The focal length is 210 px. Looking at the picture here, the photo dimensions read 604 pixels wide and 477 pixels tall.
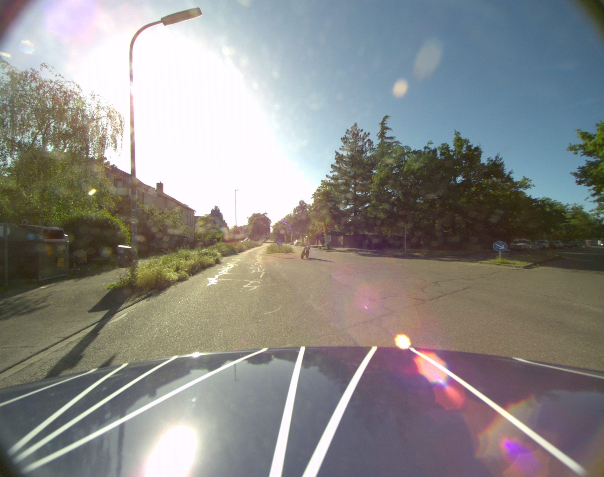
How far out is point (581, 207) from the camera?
70.7 metres

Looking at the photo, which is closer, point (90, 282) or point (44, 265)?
point (44, 265)

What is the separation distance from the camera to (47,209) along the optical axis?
7.98 m

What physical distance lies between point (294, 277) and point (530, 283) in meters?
9.08

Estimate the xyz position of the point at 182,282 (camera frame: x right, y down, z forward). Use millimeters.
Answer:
(-4599, 1591, 8090)

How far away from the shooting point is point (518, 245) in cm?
3048

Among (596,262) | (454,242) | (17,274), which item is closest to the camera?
(17,274)

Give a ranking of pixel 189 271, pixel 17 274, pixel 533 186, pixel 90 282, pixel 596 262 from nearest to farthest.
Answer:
pixel 17 274 → pixel 90 282 → pixel 189 271 → pixel 596 262 → pixel 533 186

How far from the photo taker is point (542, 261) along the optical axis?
14.9m

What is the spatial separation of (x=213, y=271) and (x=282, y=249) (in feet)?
40.6

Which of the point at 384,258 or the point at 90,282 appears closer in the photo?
the point at 90,282

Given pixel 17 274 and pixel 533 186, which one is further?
pixel 533 186

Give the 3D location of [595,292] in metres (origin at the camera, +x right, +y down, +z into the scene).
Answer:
(9.50, 1.68, 6.91)

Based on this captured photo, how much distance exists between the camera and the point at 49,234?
278 inches

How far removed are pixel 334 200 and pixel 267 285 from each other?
24.2 meters

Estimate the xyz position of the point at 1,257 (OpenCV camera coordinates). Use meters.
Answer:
(-7.94, 0.43, 5.59)

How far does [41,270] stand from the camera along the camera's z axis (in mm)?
6381

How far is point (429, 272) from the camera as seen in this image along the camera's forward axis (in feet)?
33.8

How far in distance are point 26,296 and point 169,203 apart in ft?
89.8

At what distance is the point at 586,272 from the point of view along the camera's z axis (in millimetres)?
10983

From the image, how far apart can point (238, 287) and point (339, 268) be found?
233 inches

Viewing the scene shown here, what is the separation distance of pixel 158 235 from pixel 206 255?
11037mm

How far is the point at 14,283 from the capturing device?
20.1 ft
